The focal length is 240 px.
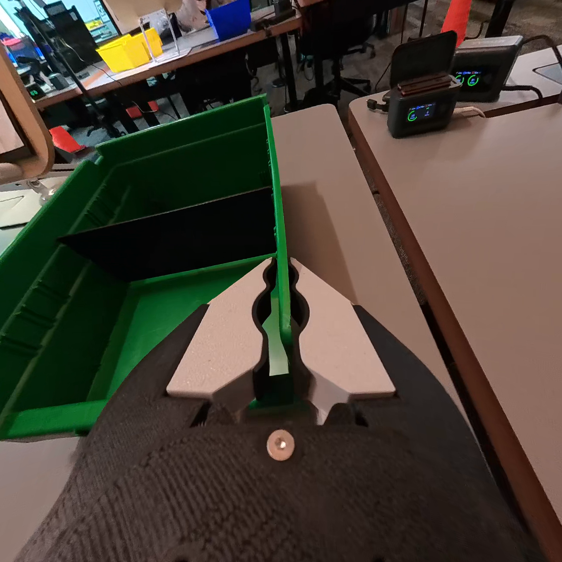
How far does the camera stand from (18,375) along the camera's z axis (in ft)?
0.551

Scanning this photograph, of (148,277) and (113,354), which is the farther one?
(148,277)

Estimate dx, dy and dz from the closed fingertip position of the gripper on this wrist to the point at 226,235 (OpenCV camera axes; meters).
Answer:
(-0.052, -0.030, 0.074)

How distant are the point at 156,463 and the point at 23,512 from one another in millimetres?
237

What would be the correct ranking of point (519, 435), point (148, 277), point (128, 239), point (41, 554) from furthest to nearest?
point (148, 277) → point (128, 239) → point (519, 435) → point (41, 554)

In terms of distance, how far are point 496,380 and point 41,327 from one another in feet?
1.093

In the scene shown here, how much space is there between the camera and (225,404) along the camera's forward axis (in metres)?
0.065

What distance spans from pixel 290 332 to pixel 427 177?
0.932 ft

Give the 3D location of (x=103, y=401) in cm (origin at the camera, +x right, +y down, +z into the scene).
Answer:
(-10.9, 7.4, 14.5)

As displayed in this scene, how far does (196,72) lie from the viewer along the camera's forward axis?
127.0 cm

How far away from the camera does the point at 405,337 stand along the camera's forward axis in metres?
0.178

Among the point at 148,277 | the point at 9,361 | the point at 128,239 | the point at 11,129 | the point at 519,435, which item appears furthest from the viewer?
the point at 11,129

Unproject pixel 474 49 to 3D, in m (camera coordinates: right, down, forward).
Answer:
(0.260, -0.311, 0.316)

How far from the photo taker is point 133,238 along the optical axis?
8.66 inches

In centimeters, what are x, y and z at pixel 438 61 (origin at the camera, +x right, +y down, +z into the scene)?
(20.8, -29.0, 31.2)

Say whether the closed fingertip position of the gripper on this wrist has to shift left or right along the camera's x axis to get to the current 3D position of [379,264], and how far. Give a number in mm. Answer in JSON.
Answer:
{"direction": "right", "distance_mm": 92}

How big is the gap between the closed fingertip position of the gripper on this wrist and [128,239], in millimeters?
159

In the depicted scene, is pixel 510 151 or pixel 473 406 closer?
pixel 473 406

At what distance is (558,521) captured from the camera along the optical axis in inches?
4.59

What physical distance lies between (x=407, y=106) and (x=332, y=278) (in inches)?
10.56

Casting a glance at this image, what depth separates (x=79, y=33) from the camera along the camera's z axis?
1.867m

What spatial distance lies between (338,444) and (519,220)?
28.4 centimetres

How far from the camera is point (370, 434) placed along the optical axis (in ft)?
0.169

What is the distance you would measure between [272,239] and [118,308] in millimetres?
183

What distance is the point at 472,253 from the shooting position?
211 mm

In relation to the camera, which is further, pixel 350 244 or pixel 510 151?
pixel 510 151

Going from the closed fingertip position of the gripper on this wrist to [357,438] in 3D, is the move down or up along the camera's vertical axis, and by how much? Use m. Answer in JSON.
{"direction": "down", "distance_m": 0.048}
